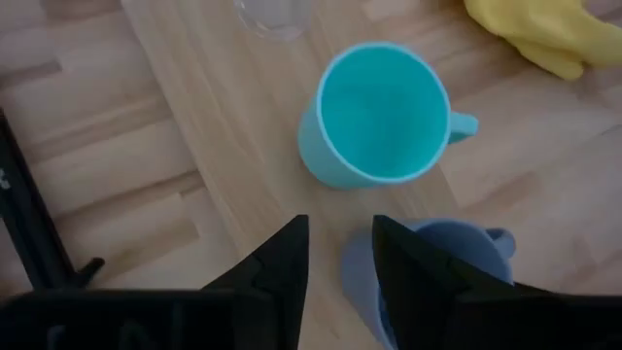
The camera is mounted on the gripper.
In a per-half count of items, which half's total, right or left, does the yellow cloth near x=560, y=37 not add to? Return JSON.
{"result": "left"}
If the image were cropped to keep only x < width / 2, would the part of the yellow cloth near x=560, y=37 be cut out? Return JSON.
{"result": "yes"}
